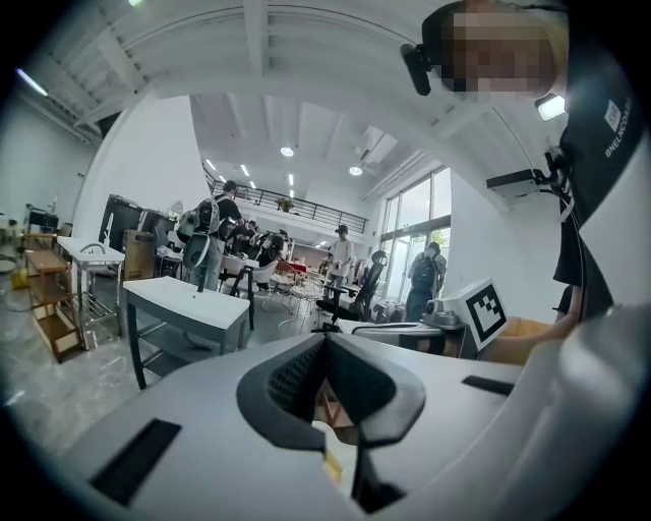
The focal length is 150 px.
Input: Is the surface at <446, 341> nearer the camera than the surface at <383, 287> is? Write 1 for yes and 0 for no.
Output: 1
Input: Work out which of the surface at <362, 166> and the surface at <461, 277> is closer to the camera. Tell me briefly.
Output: The nearer one is the surface at <461, 277>.
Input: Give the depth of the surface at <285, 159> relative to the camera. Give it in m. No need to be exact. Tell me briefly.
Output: Estimated at 5.3 m.
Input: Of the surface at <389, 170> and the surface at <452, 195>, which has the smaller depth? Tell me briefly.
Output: the surface at <452, 195>
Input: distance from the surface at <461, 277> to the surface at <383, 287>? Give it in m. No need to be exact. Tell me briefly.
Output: About 3.1 m.
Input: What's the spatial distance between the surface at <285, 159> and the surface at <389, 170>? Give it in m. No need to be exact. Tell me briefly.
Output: approx 4.0 m
